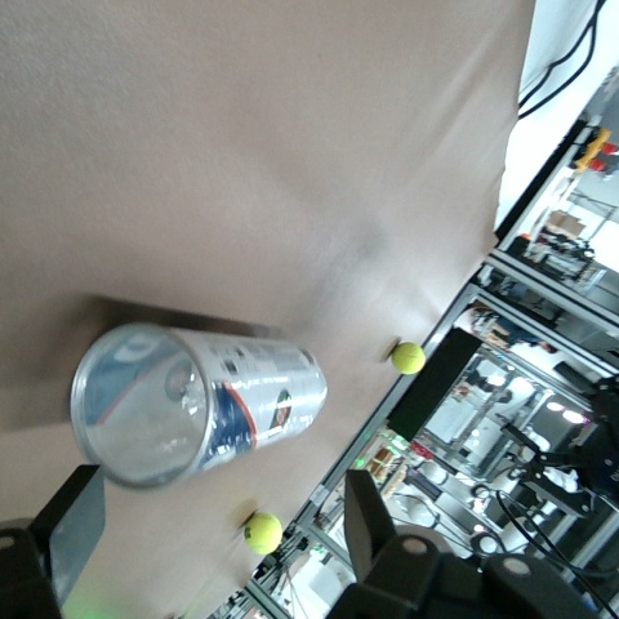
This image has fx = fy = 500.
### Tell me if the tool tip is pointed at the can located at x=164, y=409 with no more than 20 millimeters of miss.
No

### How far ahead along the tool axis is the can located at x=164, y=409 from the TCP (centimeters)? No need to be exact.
Something like 7 centimeters.

